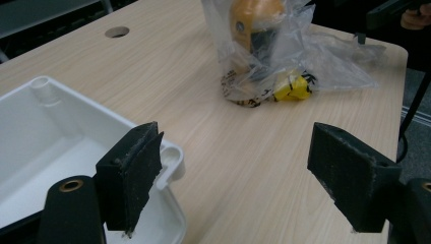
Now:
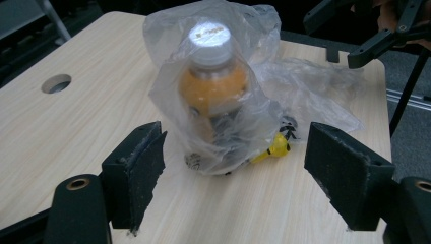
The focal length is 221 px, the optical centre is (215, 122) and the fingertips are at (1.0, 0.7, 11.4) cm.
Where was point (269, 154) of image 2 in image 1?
[291, 89]
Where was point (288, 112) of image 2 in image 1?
[311, 71]
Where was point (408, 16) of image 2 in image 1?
out of view
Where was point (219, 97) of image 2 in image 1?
[261, 13]
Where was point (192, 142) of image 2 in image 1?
[232, 56]
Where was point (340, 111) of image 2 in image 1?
[358, 72]
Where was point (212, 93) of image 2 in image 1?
[257, 9]
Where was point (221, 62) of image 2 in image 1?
out of view
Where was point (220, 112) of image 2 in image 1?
[260, 27]
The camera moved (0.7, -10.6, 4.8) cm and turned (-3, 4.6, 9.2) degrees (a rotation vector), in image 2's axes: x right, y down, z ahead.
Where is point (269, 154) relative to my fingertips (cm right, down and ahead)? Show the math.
Same point in image 1: (291, 89)
Lens distortion: small
Corrected for the turn = (291, 89) rotated by (3, -4.6, -9.2) degrees = (265, 68)
Parallax in y = 68 - 154 = -86 px
Pixels from centre = 68 - 122 = -54 px
Depth = (focal length · move down - pixels from centre · move ahead) / parallax = (221 · (-10.6) - (-54) · 4.8) / (-86) = (-2342.6 - (-259.2)) / (-86) = -2083.4 / (-86) = 24.2 cm
Right of the camera = (x - centre x) · depth / focal length = (269 - 215) · 24.2 / 221 = 5.9 cm
Down from the camera = (y - centre y) · depth / focal length = (154 - 122) · 24.2 / 221 = 3.5 cm
From the fingertips = (right, down, depth) - fingertips = (5.9, 3.5, 24.2) - (1.0, 0.7, 11.4) = (4.9, 2.8, 12.8) cm
Would closing now pinch that exact spot? no
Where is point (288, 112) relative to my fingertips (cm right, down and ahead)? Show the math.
Same point in image 1: (311, 71)
Lens distortion: small
Corrected for the turn = (311, 71) rotated by (3, -4.6, -9.2) degrees = (282, 47)
Parallax in y = 47 - 112 = -65 px
Pixels from centre = 47 - 122 = -75 px
Depth = (focal length · move down - pixels from centre · move ahead) / parallax = (221 · (-10.6) - (-75) · 4.8) / (-65) = (-2342.6 - (-360)) / (-65) = -1982.6 / (-65) = 30.5 cm
Right of the camera = (x - centre x) · depth / focal length = (288 - 215) · 30.5 / 221 = 10.1 cm
Down from the camera = (y - centre y) · depth / focal length = (112 - 122) · 30.5 / 221 = -1.4 cm
From the fingertips = (right, down, depth) - fingertips = (10.1, -1.4, 30.5) - (1.0, 0.7, 11.4) = (9.1, -2.1, 19.1) cm
Would closing now pinch that exact spot? no
